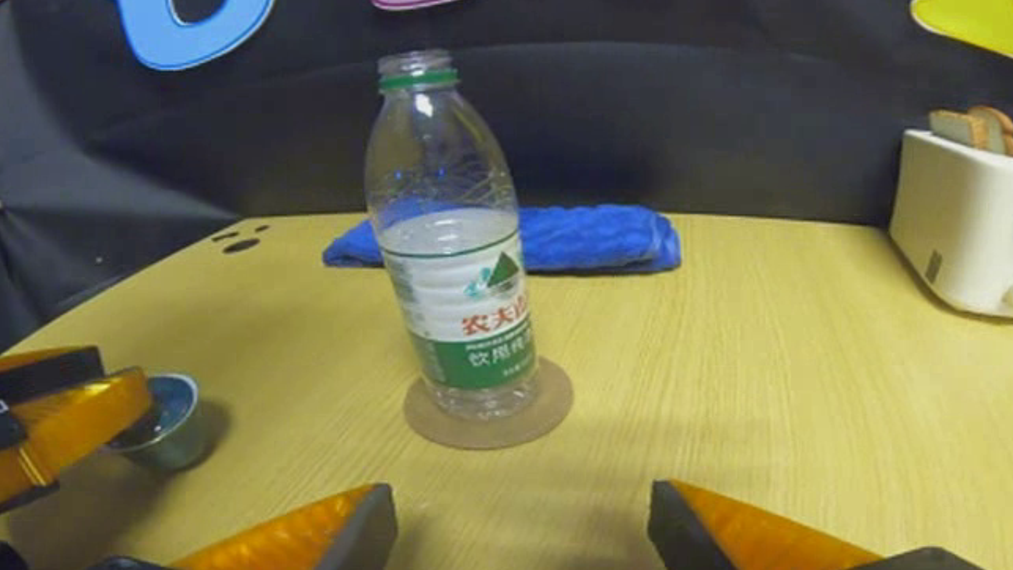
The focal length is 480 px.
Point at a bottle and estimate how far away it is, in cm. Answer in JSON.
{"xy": [440, 181], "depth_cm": 17.2}
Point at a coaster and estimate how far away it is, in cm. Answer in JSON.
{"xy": [509, 430], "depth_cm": 25.4}
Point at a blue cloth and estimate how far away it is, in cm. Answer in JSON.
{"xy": [615, 236], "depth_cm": 41.2}
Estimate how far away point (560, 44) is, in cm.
41.8
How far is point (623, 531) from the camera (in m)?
0.190
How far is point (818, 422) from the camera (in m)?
0.227
